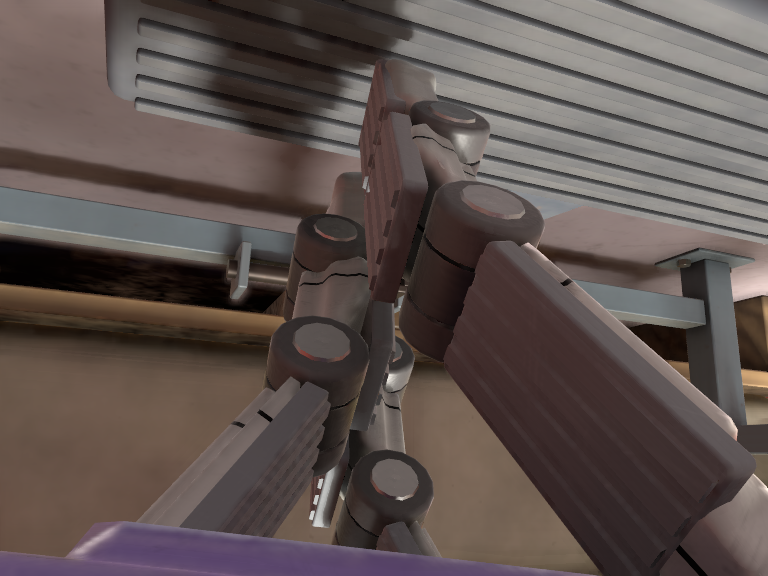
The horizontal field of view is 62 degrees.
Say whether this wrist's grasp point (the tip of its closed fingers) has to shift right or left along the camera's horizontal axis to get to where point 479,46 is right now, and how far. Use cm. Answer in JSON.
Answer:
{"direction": "right", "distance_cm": 2.7}

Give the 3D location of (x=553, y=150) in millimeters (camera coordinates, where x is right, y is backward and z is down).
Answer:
(53, -197, -43)

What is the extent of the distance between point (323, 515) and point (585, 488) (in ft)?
0.229

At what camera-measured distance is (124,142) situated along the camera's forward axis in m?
0.536

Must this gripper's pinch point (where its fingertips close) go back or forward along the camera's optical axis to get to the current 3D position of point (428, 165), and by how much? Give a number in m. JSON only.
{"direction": "back", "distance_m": 0.053}

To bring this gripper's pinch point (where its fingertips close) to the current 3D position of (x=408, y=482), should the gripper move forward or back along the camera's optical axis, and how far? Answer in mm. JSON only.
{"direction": "back", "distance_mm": 36}

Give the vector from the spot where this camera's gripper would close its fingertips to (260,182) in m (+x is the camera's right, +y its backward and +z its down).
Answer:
(-0.112, -0.458, -0.089)

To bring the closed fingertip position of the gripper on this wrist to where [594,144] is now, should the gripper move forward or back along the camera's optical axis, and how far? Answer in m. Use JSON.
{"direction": "forward", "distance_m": 0.043}

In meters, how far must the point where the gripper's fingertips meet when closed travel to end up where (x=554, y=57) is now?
0.064

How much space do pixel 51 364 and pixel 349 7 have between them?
53.6 centimetres

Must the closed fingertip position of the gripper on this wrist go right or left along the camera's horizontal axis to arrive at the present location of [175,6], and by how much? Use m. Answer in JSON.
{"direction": "left", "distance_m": 0.040}

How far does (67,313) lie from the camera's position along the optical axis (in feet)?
1.874

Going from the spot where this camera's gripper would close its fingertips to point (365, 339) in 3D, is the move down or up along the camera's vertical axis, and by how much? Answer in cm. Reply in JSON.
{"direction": "down", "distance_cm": 2.0}

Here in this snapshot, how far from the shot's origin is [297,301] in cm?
11.3

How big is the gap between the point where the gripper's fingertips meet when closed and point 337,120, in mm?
55

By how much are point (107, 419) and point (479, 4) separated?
0.545m

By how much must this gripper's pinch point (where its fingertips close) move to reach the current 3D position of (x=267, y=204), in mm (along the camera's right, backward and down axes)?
(-115, -510, -75)

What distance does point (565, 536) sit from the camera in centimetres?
71.9

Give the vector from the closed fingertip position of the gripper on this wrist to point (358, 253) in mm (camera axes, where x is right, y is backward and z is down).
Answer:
(0, 26, 4)

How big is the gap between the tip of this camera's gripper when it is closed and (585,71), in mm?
71
